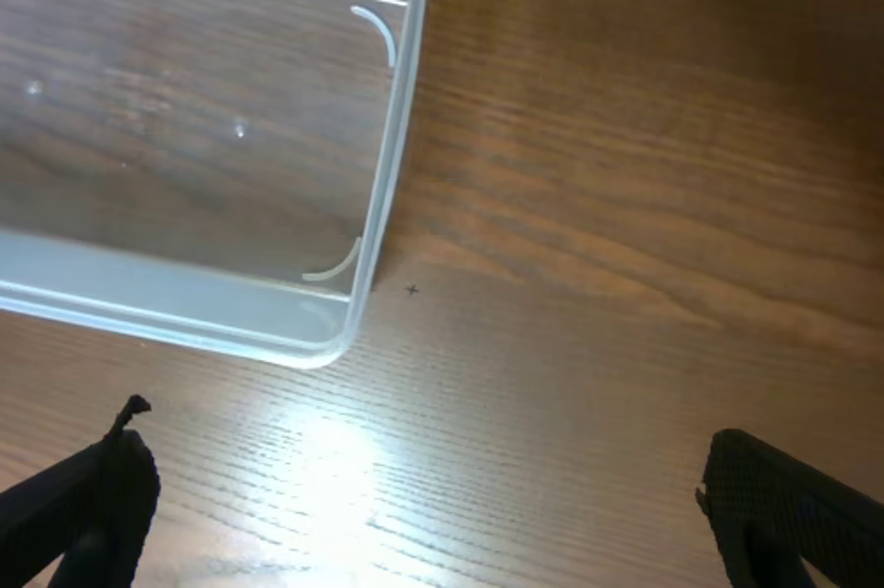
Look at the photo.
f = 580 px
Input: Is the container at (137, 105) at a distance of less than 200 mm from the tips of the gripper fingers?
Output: no
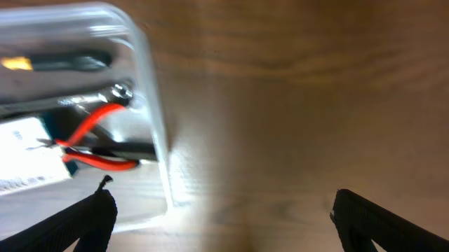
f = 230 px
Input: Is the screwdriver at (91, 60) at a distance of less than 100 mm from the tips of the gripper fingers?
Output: no
